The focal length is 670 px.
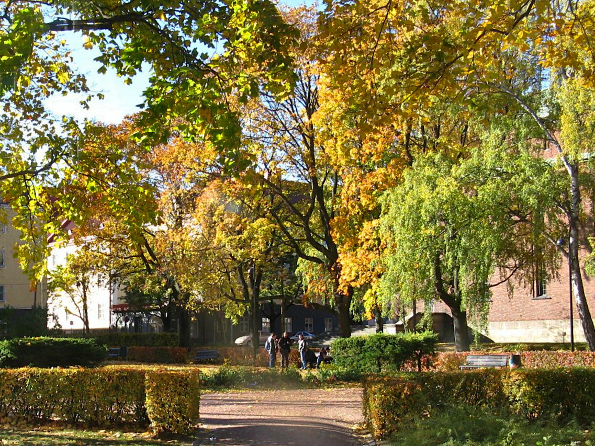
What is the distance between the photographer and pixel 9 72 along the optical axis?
8133mm

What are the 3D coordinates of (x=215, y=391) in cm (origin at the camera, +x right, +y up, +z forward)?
(-247, -508, 2016)

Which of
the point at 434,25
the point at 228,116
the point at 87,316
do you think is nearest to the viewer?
the point at 228,116

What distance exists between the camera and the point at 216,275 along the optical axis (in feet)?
103

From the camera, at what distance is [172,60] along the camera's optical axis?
950 centimetres

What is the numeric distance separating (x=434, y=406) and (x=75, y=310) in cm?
5546

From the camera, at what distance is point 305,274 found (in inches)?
1272

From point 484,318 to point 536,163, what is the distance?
5.48 metres

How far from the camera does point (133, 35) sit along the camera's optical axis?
32.1 ft

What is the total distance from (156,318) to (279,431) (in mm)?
48707

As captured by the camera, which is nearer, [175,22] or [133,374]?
[175,22]

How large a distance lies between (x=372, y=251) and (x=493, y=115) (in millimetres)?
6747

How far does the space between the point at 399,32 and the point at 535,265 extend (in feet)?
60.8

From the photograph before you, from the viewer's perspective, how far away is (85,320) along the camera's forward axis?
50.6m

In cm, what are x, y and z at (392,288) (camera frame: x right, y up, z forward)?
(330, -228, 2325)

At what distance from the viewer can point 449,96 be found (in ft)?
33.2

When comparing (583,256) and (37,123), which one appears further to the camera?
(583,256)

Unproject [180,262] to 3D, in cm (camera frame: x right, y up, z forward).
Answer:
(-527, -177, 3017)

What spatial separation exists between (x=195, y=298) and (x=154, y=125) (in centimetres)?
2642

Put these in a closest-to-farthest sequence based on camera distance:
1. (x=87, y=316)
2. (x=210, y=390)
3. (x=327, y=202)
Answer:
(x=210, y=390), (x=327, y=202), (x=87, y=316)

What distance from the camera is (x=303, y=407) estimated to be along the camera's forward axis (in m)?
15.6

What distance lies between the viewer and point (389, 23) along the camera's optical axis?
10256 millimetres
